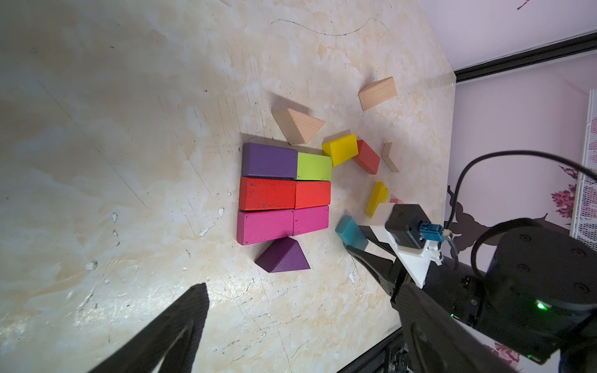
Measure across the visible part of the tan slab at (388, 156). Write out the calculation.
Real size ≈ 5.6 cm
Edges: (385, 143), (392, 171)
Apparent size = sqrt((392 - 385)^2 + (171 - 143)^2) = 29 px
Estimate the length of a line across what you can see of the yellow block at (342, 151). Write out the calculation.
Real size ≈ 3.2 cm
Edges: (337, 138), (346, 161)
Apparent size = sqrt((346 - 337)^2 + (161 - 138)^2) = 25 px
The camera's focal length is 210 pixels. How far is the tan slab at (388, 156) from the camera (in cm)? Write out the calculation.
Distance from the camera = focal length * real size / apparent size = 210 * 5.6 / 29 = 40.6 cm
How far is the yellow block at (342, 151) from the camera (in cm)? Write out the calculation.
Distance from the camera = focal length * real size / apparent size = 210 * 3.2 / 25 = 26.9 cm
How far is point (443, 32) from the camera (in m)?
0.589
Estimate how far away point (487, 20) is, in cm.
55.0
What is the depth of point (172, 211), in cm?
16.8
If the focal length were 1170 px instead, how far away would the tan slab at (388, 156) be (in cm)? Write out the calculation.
Distance from the camera = focal length * real size / apparent size = 1170 * 5.6 / 29 = 225.9 cm
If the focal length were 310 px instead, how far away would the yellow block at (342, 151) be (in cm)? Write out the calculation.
Distance from the camera = focal length * real size / apparent size = 310 * 3.2 / 25 = 39.7 cm
